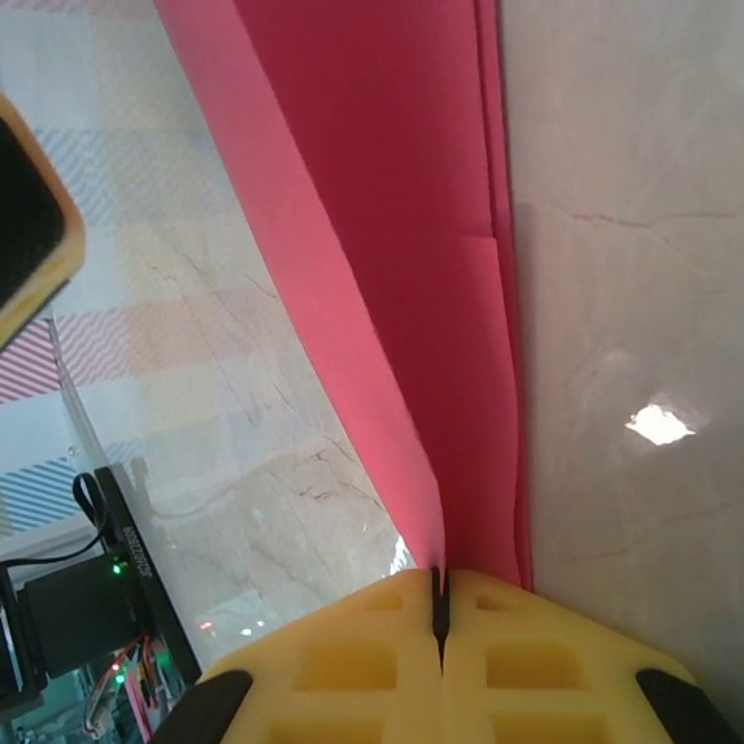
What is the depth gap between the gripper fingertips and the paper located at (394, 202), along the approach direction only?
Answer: about 1.1 cm
